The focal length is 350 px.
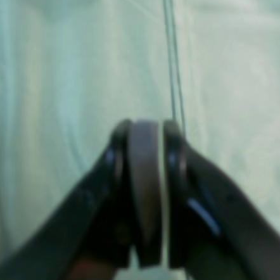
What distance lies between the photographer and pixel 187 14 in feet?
0.927

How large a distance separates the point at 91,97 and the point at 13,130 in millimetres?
57

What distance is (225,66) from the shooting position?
26.6 centimetres

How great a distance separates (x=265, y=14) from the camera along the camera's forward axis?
28.4 centimetres

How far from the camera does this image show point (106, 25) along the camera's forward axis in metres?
0.274

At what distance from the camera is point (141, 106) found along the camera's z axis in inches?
9.79

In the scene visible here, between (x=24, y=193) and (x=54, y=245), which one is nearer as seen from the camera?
(x=54, y=245)

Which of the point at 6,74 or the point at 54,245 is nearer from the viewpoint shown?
the point at 54,245

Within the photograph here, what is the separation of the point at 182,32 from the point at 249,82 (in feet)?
0.213

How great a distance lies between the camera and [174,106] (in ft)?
0.821

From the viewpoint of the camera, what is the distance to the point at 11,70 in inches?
10.01

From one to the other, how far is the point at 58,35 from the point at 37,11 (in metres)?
0.027

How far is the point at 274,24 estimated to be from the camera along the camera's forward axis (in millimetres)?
280

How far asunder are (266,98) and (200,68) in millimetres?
54

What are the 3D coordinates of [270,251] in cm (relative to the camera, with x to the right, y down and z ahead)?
(2.5, 2.1, 6.3)

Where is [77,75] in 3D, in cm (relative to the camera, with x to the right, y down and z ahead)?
(-4.4, -4.5, 25.6)
